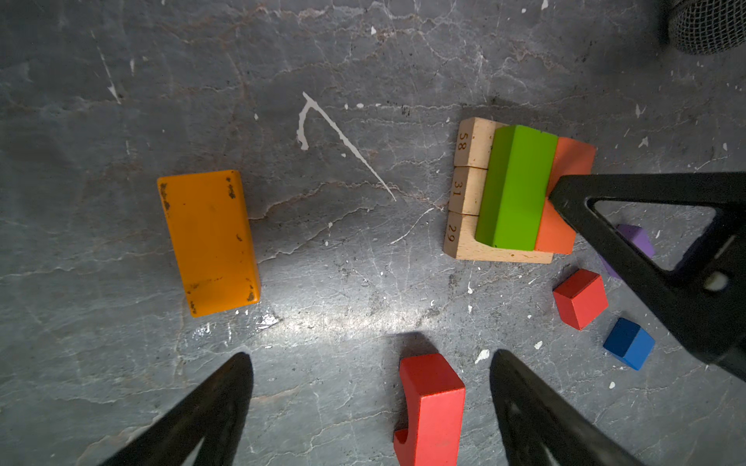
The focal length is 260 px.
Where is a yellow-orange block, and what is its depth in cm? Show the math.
Location: (203, 201)
Endpoints: (197, 173), (224, 310)
Size in pixels = √((224 - 197)² + (310 - 173)²) = 140 px
Actual size ≈ 5.8 cm
Depth = focal length · actual size / size in pixels = 260 · 5.8 / 140 = 10.8 cm
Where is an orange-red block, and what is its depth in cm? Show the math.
Location: (426, 445)
Endpoints: (407, 408), (462, 413)
Size in pixels = √((462 - 407)² + (413 - 408)²) = 55 px
Actual size ≈ 3.2 cm
Depth = focal length · actual size / size in pixels = 260 · 3.2 / 55 = 15.1 cm
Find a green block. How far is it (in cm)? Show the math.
Location: (522, 156)
Endpoints: (485, 181), (545, 194)
Size in pixels = √((545 - 485)² + (194 - 181)²) = 61 px
Actual size ≈ 3.2 cm
Depth = focal length · actual size / size in pixels = 260 · 3.2 / 61 = 13.6 cm
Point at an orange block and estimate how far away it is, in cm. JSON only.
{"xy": [573, 156], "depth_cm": 14.4}
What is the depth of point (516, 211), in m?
0.139
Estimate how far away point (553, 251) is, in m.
0.151
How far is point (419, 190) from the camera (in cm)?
15.2
